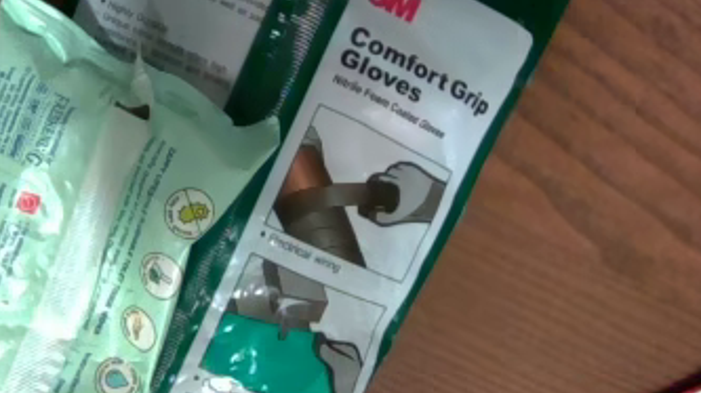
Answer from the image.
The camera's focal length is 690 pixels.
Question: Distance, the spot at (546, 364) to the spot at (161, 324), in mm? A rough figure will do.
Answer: 141

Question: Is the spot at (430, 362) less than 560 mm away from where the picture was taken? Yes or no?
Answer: Yes

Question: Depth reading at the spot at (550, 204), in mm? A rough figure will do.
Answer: 243

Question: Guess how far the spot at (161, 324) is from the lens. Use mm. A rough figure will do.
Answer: 177

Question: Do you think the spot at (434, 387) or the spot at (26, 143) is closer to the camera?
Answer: spot at (26, 143)

